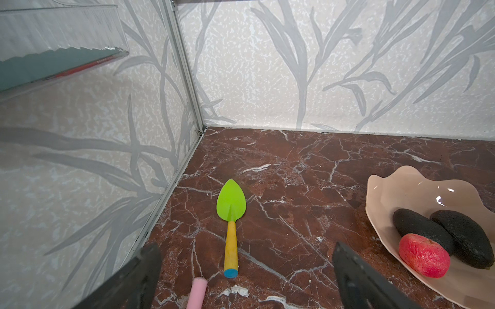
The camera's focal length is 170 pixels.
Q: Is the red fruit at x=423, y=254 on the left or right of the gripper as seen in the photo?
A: Right.
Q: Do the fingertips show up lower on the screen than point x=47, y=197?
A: Yes.
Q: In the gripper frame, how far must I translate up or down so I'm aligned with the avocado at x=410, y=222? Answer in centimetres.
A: Down by 16.6 centimeters.
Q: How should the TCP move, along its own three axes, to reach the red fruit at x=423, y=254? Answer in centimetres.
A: Right by 27.4 centimeters, down by 16.0 centimeters and forward by 10.8 centimeters.
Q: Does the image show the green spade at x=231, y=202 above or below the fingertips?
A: Above.
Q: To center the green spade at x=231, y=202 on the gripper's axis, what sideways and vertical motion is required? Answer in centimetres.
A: Left by 3.4 centimeters and down by 20.0 centimeters.
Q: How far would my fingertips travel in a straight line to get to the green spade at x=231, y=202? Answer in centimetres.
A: 33.6 centimeters.
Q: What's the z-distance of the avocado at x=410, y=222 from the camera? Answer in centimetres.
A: 32.6 centimeters.
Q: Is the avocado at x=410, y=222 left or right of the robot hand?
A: Right.
